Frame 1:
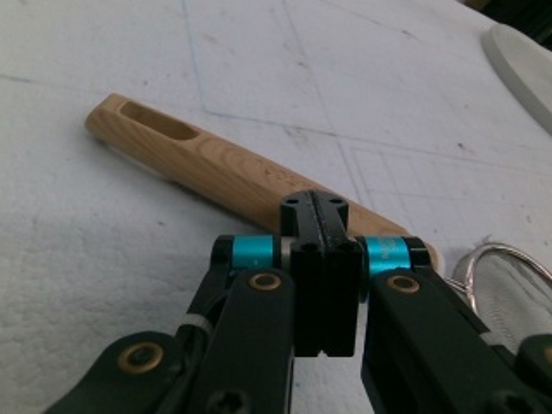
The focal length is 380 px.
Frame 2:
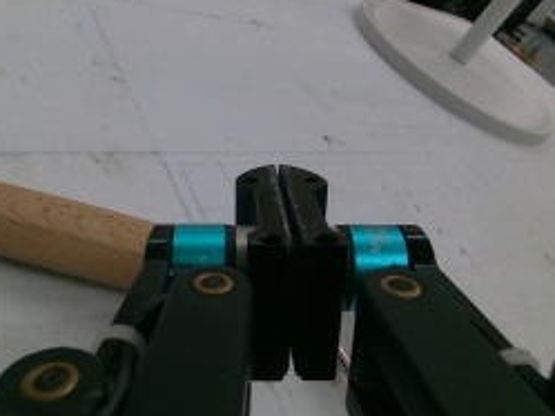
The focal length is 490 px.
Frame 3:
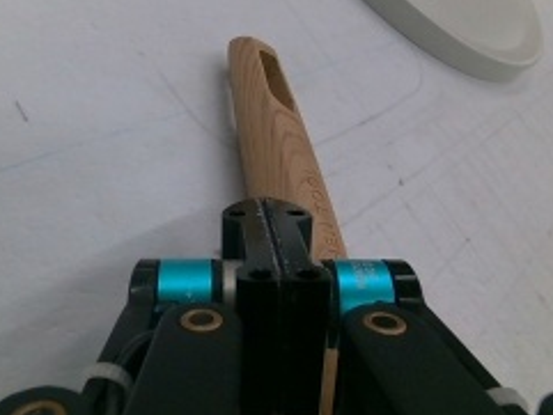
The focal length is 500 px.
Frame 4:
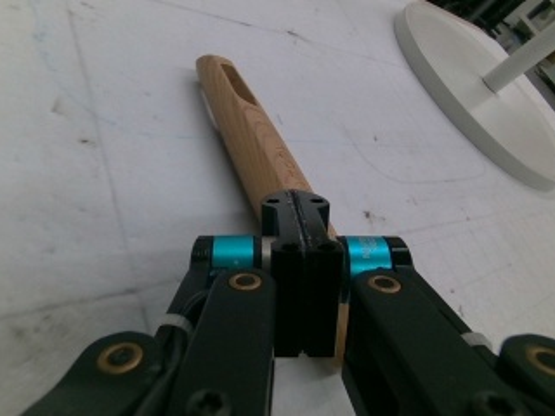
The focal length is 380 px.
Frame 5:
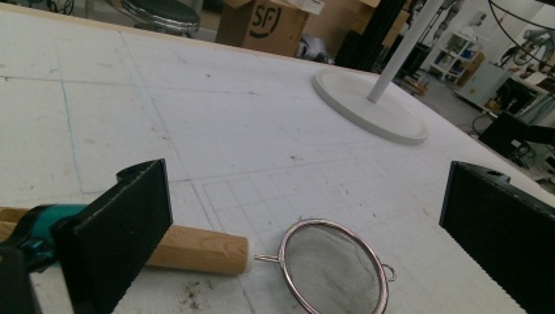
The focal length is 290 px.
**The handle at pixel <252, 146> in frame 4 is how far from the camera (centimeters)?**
About 11 cm.

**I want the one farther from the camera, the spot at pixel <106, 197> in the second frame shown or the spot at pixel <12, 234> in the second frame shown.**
It would be the spot at pixel <106, 197> in the second frame shown.

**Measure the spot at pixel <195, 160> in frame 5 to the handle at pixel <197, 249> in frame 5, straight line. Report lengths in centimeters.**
It's about 9 cm.

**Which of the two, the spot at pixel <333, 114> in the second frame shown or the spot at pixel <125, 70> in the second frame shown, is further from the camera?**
It's the spot at pixel <333, 114> in the second frame shown.

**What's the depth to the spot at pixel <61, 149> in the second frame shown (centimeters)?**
Around 17 cm.

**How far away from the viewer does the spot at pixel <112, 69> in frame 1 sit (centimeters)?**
It's about 13 cm away.

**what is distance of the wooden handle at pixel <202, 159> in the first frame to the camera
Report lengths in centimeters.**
Roughly 11 cm.

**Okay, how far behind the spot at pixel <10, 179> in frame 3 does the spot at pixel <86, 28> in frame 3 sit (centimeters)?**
Roughly 3 cm.

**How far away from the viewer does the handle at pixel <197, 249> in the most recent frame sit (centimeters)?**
I'd say 14 cm.

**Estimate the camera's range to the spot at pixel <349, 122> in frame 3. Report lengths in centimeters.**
It's roughly 18 cm from the lens.

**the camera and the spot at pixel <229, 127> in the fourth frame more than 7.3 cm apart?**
yes

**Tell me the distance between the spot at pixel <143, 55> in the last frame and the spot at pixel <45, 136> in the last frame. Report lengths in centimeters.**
Estimated: 17 cm.

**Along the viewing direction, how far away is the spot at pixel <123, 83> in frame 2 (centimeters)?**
It's about 21 cm away.

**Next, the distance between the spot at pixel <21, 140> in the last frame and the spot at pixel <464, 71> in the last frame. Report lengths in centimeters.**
Around 547 cm.

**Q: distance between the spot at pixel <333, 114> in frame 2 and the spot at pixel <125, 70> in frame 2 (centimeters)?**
Around 13 cm.

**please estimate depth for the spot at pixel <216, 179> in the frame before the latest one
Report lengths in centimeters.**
Estimated at 13 cm.

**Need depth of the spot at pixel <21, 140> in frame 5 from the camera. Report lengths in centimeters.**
17 cm, roughly.

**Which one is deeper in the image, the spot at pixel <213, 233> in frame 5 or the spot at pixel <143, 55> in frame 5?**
I think the spot at pixel <143, 55> in frame 5.

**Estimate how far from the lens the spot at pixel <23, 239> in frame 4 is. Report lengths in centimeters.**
It's roughly 9 cm from the lens.

